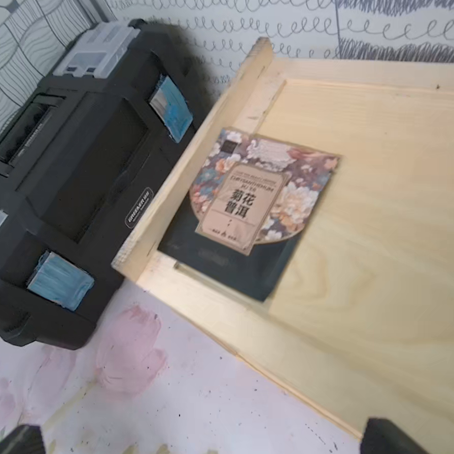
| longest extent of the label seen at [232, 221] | 48 millimeters |
